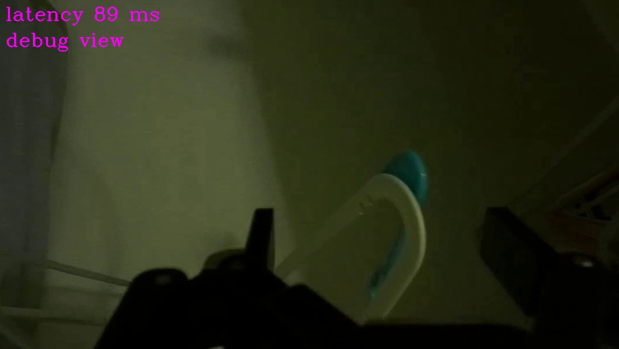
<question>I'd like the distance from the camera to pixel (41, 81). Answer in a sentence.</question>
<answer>The depth of pixel (41, 81) is 0.66 m.</answer>
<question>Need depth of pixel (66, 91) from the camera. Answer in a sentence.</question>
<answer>Relative to the camera, pixel (66, 91) sits at a depth of 0.76 m.</answer>
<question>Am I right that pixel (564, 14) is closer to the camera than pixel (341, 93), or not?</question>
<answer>No.</answer>
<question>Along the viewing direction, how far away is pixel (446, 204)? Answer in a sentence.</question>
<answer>From where the picture was taken, pixel (446, 204) is about 0.75 m away.</answer>
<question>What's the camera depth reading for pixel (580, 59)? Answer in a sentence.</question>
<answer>The camera sees pixel (580, 59) at a depth of 0.92 m.</answer>
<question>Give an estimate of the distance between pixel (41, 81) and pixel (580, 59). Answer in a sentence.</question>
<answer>The segment joining pixel (41, 81) and pixel (580, 59) has a length of 1.04 m.</answer>
